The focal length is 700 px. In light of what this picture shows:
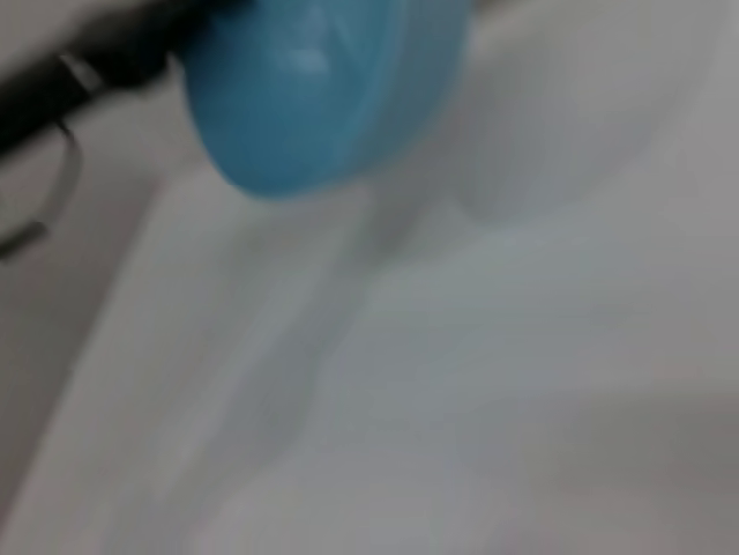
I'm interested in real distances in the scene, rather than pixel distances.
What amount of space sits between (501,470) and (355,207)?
23.7 cm

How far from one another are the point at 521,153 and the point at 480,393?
0.431 feet

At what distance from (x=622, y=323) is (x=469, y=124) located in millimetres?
186

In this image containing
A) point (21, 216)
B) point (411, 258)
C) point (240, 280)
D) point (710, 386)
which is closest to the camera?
point (710, 386)

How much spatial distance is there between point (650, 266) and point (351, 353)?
0.178 meters

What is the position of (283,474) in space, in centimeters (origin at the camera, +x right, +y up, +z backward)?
(-5.2, -10.8, -38.7)

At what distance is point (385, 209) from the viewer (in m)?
0.438

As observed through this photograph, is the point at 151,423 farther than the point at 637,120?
Yes

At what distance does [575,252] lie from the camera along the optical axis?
0.299 m

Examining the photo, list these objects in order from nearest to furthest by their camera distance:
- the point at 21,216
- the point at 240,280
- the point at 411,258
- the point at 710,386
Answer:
1. the point at 710,386
2. the point at 411,258
3. the point at 240,280
4. the point at 21,216

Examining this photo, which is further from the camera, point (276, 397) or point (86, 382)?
point (86, 382)

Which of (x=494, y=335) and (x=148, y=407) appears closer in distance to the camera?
(x=494, y=335)

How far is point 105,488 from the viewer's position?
0.568 m

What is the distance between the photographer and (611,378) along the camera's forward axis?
0.843 feet

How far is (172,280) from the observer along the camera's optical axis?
68.5 cm

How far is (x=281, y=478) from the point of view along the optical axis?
0.387m

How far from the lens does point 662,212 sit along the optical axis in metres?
0.275

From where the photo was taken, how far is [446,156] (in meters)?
0.413

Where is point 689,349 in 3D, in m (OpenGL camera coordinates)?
(0.106, -0.024, -0.239)

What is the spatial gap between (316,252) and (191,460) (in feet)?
0.540

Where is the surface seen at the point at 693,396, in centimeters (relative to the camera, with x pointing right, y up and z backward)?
(10.3, -3.8, -23.1)

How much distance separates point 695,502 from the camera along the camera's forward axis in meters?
0.215

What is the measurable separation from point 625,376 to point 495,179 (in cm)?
14.5
